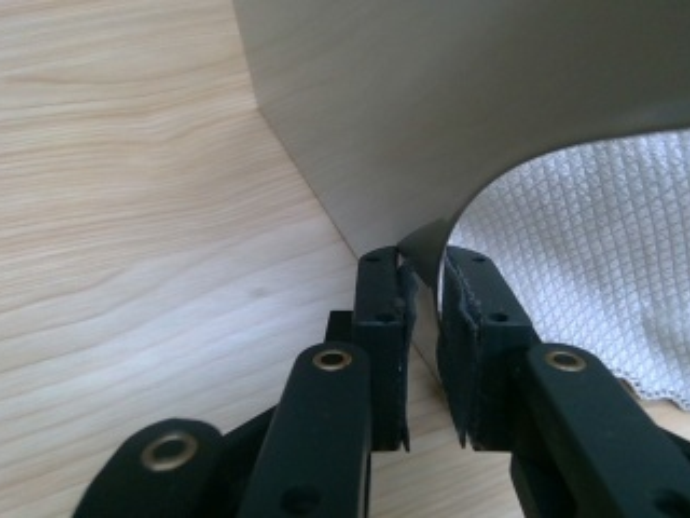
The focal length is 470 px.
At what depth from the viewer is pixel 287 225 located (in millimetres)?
154

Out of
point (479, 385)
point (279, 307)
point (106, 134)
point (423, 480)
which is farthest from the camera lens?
point (106, 134)

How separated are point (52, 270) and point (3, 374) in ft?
0.104

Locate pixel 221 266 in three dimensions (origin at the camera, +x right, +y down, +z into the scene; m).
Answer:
(-0.038, 0.002, 0.147)

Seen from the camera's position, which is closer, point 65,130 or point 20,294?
point 20,294

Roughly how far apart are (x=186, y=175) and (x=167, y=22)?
0.271 ft

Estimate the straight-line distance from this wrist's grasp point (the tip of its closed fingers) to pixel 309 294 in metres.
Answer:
0.042

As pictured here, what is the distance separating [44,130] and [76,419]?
0.106 meters

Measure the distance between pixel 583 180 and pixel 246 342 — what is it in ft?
0.419

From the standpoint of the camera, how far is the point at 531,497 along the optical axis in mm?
65

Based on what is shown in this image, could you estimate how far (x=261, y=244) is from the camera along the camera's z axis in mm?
151

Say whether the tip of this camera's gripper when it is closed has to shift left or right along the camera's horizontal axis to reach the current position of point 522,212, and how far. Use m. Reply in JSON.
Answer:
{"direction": "right", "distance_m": 0.045}

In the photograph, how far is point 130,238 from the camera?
152 mm

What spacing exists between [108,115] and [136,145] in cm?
1.9

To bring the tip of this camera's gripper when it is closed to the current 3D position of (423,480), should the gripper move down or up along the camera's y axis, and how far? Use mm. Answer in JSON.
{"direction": "down", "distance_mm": 51}

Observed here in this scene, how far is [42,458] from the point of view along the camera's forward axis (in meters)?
0.123

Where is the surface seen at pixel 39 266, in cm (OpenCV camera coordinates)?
(-9.3, 0.2, 14.7)

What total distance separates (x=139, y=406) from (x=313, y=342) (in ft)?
0.162

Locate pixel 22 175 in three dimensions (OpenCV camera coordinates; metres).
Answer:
(-0.109, -0.028, 0.163)

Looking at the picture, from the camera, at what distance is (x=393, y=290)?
87 millimetres

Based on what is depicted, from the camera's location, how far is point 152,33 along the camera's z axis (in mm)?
196

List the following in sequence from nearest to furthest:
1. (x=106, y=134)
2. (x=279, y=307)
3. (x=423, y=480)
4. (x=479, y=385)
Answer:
1. (x=479, y=385)
2. (x=423, y=480)
3. (x=279, y=307)
4. (x=106, y=134)

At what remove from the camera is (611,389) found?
0.061 m

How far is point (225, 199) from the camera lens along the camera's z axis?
15.9 centimetres

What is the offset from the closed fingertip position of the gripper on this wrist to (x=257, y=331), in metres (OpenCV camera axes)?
(-0.043, 0.015, 0.026)

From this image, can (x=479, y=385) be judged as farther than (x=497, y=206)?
No

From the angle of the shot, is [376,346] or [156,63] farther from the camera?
[156,63]
